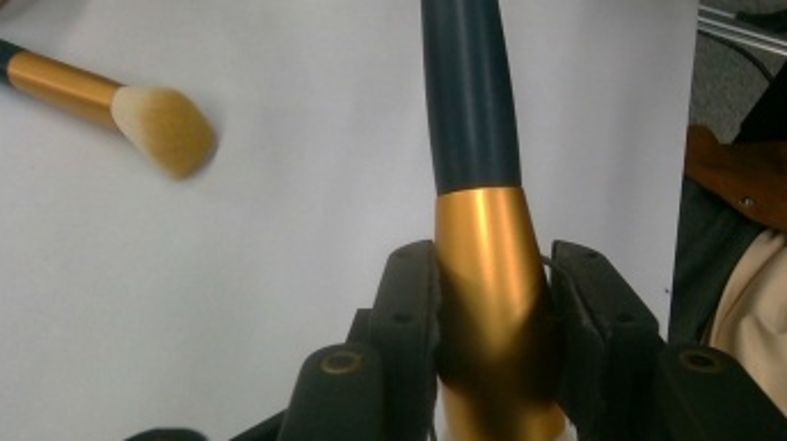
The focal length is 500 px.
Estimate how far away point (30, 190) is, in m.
0.195
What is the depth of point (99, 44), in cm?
22.0
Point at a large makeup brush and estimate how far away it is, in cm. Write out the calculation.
Location: (147, 113)
Opposite edges: (4, 41), (209, 152)
Span in pixels = √((209 - 4)² + (152 - 41)²) = 233 px
Real span ≈ 9.0 cm
Depth = focal length · real span / span in pixels = 500 · 9.0 / 233 = 19.3 cm
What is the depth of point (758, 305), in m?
0.289
